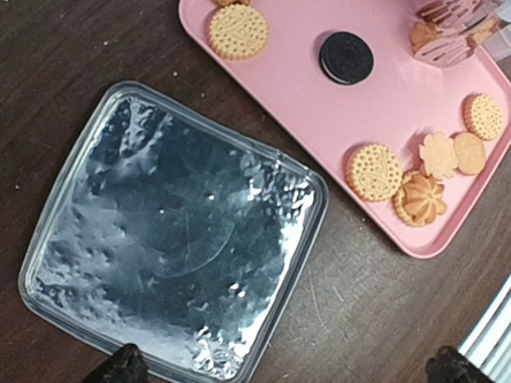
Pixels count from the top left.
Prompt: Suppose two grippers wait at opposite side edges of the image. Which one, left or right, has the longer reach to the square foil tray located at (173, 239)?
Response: right

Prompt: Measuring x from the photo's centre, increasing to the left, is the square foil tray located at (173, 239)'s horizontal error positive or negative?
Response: positive

